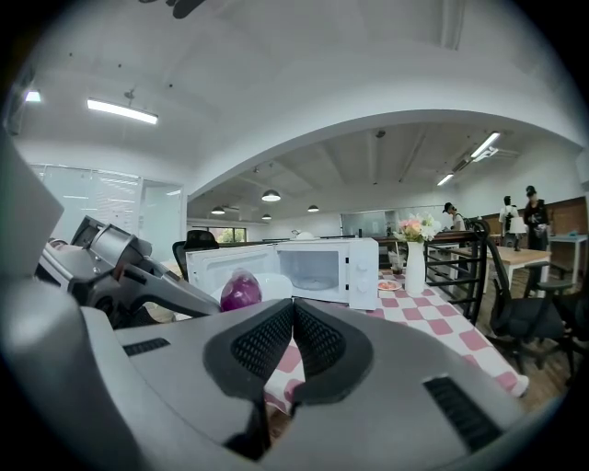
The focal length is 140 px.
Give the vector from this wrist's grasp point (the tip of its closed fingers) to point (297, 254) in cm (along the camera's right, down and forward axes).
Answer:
(1.7, 6.4, 69.4)

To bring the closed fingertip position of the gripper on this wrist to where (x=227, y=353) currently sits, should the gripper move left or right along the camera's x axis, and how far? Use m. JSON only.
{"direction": "left", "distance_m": 0.021}

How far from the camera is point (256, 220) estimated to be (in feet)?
17.61

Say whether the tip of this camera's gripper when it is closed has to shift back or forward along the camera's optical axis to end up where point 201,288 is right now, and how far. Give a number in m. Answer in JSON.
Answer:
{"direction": "forward", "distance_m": 0.236}

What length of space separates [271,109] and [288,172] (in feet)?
7.97

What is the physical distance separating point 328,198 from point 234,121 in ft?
13.44

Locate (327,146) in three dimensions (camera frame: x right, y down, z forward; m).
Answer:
(0.792, -2.225, 3.148)

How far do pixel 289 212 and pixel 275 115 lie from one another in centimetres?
389.9

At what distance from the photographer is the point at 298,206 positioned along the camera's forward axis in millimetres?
5342

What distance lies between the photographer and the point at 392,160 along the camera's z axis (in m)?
3.29

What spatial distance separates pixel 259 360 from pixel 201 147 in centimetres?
386.7

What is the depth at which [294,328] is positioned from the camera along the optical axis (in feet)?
0.32

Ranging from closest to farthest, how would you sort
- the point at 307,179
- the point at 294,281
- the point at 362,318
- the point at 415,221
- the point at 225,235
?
the point at 362,318
the point at 415,221
the point at 294,281
the point at 307,179
the point at 225,235

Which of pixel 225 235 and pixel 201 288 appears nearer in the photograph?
pixel 201 288

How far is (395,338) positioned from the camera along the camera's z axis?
0.162 ft

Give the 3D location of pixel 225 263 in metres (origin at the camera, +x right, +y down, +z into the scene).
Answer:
(-0.232, 0.097, 0.427)

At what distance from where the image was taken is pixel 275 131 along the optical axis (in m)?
1.53

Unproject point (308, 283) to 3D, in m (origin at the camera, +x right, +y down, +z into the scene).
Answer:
(0.063, 0.244, 0.659)

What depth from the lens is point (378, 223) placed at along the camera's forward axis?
4.78m

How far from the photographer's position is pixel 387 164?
3.50 metres

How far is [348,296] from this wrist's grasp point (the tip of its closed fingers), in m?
0.47

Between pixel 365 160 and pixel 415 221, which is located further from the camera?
pixel 365 160

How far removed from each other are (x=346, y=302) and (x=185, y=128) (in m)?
3.69

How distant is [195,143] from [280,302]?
3.88 meters

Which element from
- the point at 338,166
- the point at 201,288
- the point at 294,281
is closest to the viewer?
the point at 201,288

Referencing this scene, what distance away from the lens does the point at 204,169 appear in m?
2.42
